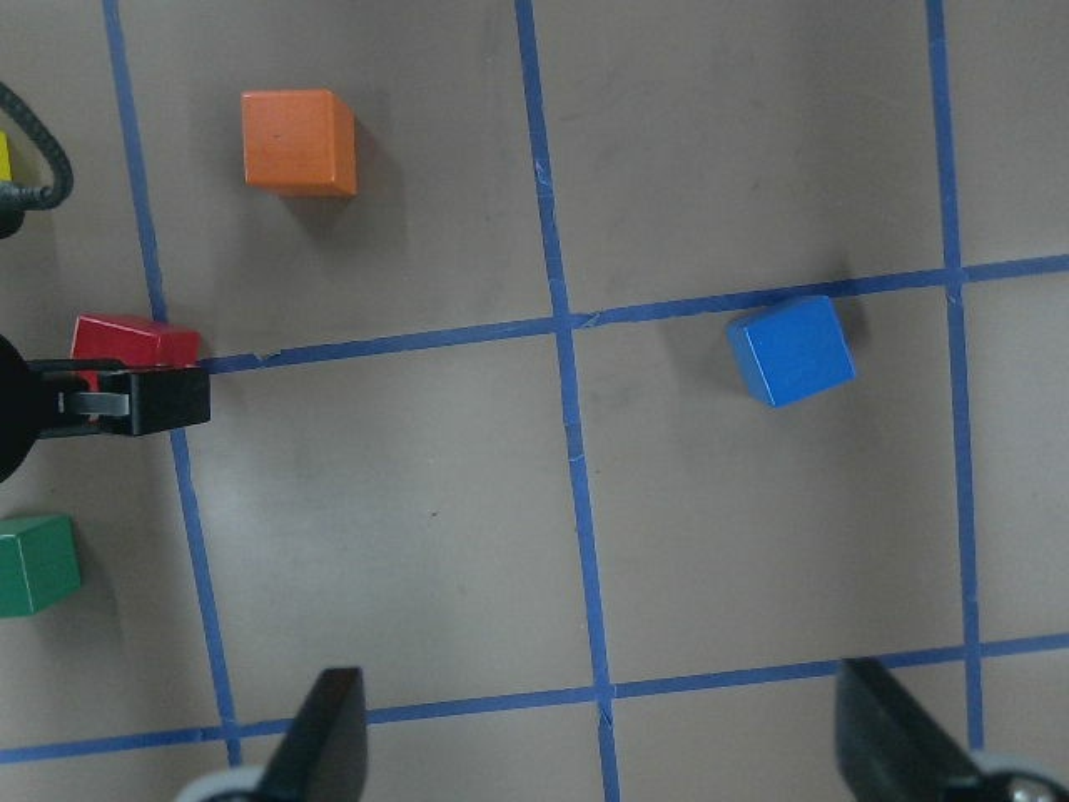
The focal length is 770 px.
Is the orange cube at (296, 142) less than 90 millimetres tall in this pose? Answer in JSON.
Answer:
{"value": true}
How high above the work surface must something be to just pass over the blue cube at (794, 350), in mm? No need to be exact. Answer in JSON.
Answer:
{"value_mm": 52}
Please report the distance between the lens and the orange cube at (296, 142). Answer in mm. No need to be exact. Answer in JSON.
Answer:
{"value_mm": 419}
